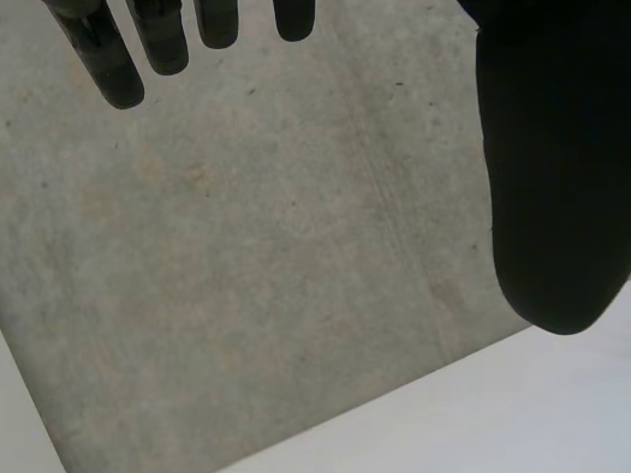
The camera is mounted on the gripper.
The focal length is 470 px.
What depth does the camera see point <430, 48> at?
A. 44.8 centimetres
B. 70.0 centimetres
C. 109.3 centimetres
B. 70.0 centimetres
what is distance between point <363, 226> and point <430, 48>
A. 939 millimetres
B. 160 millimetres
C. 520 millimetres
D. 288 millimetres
D. 288 millimetres
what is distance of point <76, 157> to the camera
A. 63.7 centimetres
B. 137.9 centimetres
A. 63.7 centimetres
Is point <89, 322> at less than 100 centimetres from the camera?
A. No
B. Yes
B. Yes
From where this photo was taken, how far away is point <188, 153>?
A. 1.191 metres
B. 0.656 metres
B. 0.656 metres
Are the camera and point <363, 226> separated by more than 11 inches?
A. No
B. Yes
B. Yes
